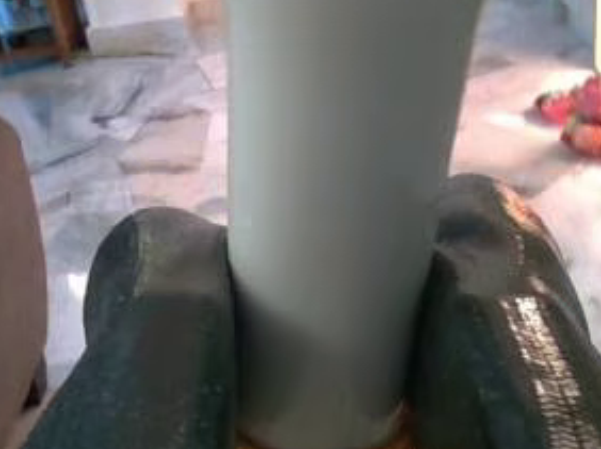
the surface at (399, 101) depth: 7.1 cm
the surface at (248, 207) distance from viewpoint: 8.0 cm
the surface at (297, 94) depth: 7.0 cm
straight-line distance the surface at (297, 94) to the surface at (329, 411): 3.5 cm
